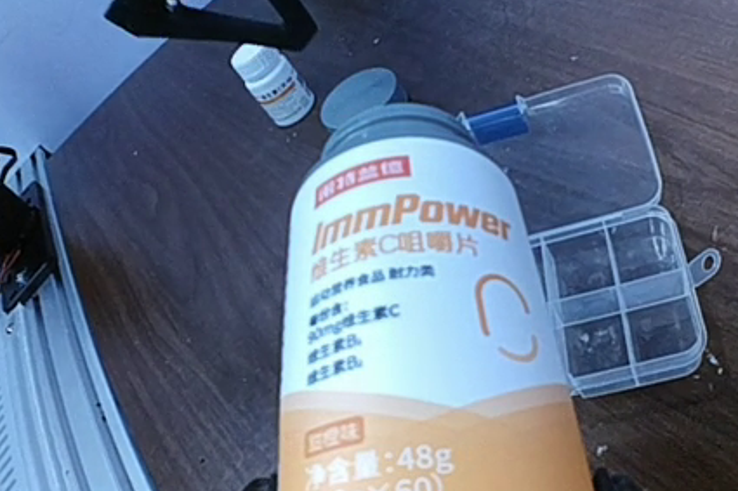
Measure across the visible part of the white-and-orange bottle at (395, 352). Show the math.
Real span ≈ 4.6 cm
Endpoints: (281, 359), (555, 344)
Span in the image = √((555 − 281)² + (359 − 344)²) = 274 px
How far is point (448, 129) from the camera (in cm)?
12.4
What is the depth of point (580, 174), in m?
0.26
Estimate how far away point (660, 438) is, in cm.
17.5
